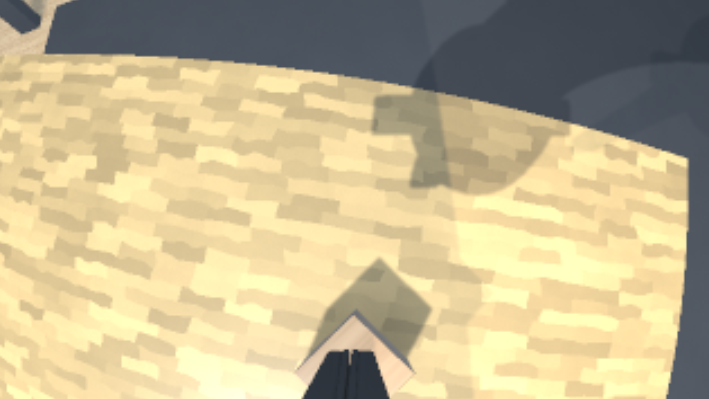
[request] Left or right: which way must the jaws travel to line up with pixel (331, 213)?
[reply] left
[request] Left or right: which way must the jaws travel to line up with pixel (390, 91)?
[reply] right
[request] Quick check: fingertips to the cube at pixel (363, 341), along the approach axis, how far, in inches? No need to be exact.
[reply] approximately 3 inches
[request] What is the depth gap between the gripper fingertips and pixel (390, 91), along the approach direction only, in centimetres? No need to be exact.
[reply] approximately 17 centimetres
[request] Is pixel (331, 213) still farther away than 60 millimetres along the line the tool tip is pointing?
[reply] yes
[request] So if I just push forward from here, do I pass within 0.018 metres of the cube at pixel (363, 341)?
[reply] no
